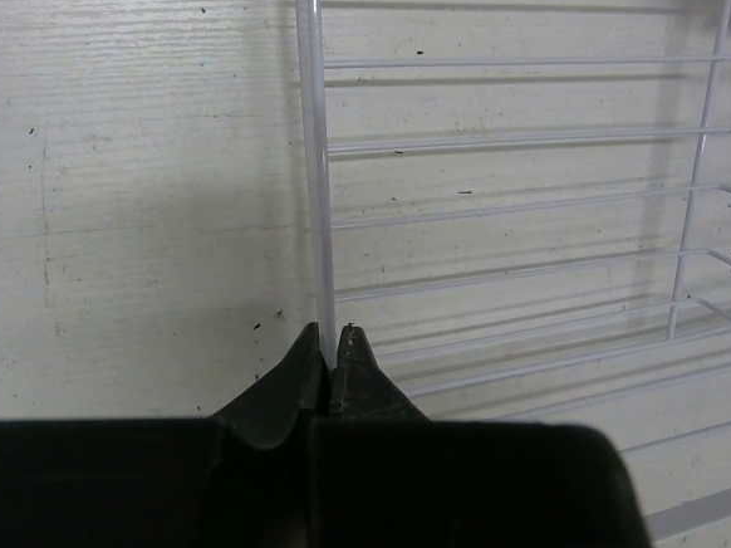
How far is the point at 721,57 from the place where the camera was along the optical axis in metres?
0.246

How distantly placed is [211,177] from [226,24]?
57mm

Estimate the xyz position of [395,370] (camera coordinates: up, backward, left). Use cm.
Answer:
(-4.9, -25.0, -1.5)

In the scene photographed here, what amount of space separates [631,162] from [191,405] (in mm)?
249

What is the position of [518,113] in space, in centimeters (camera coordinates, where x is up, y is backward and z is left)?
(7.4, -22.9, -7.0)

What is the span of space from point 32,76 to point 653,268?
31.1 centimetres

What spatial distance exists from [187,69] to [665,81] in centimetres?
22.7

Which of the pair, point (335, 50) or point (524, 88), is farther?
point (524, 88)

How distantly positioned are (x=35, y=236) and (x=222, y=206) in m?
0.070

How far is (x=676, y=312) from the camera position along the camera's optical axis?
0.298 meters

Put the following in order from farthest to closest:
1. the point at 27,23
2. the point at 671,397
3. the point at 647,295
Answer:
the point at 671,397 → the point at 647,295 → the point at 27,23

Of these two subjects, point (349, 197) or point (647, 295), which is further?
point (647, 295)

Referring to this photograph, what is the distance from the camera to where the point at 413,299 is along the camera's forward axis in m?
0.241

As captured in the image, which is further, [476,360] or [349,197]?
[476,360]

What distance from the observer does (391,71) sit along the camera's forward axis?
8.09 inches

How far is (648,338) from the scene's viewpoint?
0.300m

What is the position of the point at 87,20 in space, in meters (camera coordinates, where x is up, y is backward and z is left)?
(0.088, -0.168, 0.096)

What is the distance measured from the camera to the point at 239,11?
182 mm

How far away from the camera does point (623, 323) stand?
29.0 centimetres

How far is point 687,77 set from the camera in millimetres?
252

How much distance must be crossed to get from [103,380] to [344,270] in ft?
0.374

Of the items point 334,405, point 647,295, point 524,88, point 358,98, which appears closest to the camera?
point 334,405

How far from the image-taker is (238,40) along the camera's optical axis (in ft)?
0.605
